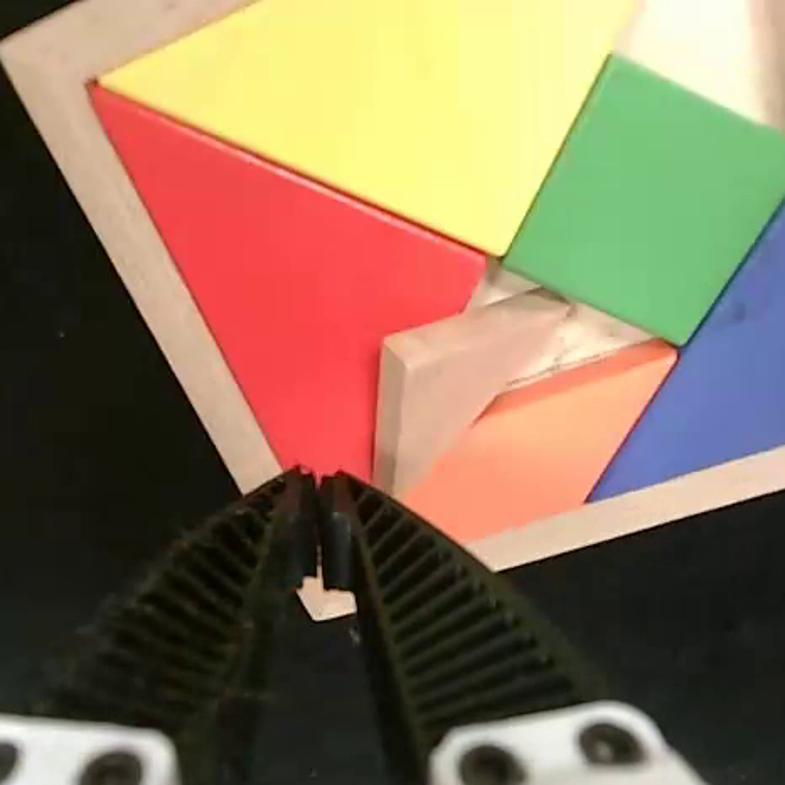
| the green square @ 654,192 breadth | 3.6 cm |
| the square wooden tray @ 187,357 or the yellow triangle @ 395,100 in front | the yellow triangle |
